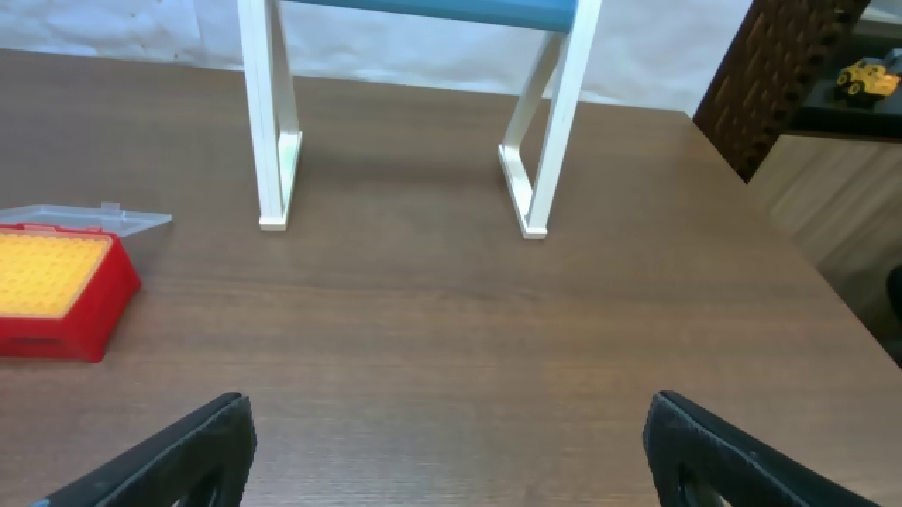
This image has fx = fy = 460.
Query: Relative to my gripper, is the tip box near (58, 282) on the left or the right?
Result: left
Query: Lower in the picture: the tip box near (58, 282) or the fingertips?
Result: The fingertips
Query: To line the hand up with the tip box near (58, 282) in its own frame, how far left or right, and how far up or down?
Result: 29.1 cm left, then 10.0 cm down
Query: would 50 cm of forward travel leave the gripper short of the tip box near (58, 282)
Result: No
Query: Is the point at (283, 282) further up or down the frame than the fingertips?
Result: Up
